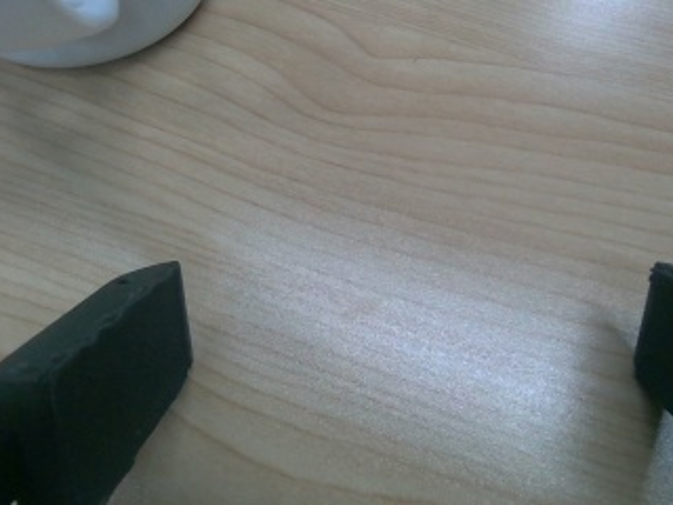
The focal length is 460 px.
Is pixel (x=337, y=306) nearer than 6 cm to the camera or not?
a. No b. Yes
a

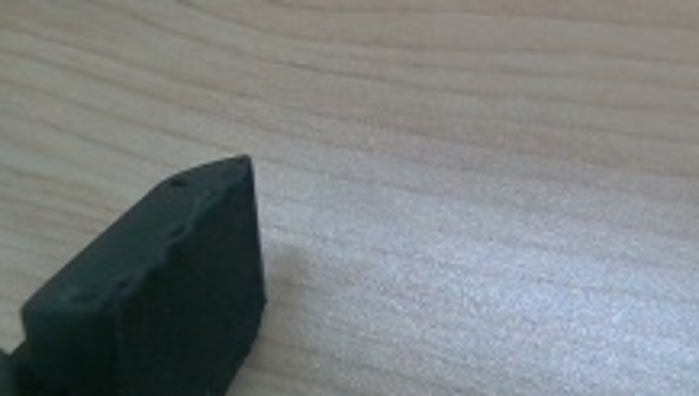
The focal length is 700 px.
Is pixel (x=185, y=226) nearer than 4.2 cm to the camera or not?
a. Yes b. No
b

